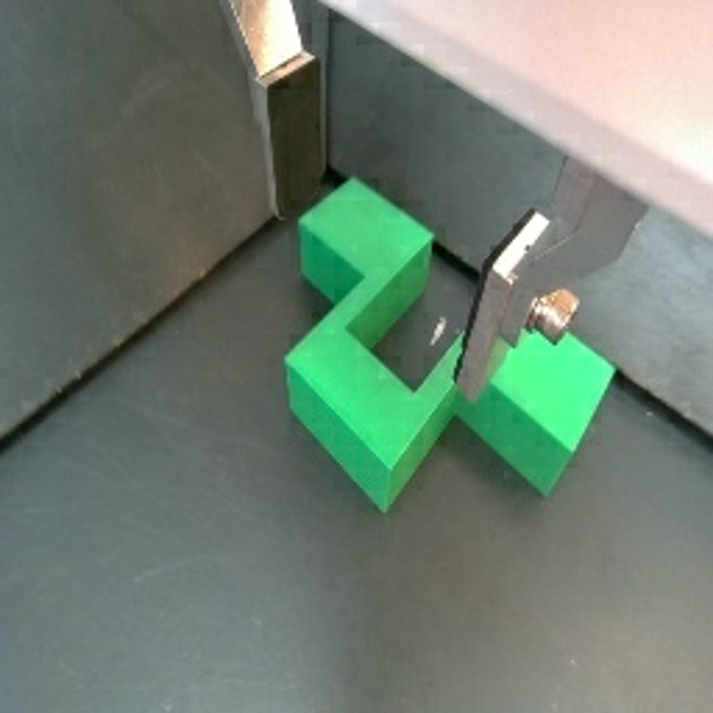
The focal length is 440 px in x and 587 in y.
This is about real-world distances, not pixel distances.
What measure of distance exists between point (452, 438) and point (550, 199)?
116 millimetres

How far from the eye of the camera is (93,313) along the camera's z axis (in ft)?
0.712

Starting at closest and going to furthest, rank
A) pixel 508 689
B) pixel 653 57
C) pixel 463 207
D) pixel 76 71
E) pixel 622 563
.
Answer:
1. pixel 653 57
2. pixel 508 689
3. pixel 622 563
4. pixel 76 71
5. pixel 463 207

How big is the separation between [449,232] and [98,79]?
198mm

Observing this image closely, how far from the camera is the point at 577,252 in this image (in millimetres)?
93

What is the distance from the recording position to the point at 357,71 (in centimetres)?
29.2

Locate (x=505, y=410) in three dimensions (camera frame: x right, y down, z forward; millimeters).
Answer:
(69, 17, 191)

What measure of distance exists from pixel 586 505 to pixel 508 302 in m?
0.124

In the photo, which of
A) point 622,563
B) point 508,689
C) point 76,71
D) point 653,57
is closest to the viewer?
point 653,57

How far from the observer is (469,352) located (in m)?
0.124

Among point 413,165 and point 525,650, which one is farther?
point 413,165

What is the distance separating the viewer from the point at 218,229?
0.839 ft

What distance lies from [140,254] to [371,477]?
5.94 inches

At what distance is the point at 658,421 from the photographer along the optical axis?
0.712 feet

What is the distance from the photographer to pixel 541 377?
7.53 inches

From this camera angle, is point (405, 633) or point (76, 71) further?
point (76, 71)

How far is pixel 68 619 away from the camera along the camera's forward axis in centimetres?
16.7

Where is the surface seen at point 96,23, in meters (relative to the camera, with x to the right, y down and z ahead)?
(-0.127, -0.127, 0.217)

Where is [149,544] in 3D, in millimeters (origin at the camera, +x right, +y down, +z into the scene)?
(-84, 58, 182)

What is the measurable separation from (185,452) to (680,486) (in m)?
0.231

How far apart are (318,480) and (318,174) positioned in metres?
0.099

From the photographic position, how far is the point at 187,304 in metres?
0.249
